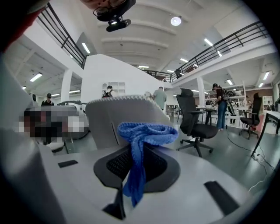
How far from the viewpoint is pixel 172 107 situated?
17.979ft

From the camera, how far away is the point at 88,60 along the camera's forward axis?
2239mm

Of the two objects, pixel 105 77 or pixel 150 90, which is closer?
pixel 105 77

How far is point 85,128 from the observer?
1684 mm

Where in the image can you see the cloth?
(146,133)

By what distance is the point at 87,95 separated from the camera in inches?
89.10

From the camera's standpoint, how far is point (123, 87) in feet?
8.403

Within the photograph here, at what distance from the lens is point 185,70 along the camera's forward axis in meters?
3.315

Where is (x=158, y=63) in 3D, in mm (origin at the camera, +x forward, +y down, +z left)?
(5581, -4748, -1743)

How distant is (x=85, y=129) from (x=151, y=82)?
3.193 meters

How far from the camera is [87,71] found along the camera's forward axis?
2254 millimetres

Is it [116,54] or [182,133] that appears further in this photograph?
[116,54]

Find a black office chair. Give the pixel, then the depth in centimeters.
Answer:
(197,127), 81.8 centimeters

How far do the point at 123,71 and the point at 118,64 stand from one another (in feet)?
1.442

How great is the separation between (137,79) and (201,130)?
278.5 cm

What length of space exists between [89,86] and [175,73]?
5.367 metres

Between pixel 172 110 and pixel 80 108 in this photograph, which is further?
pixel 172 110

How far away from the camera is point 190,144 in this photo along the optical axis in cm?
89.7

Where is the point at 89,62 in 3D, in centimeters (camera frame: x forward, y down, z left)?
(225.6, -231.3, 243.3)
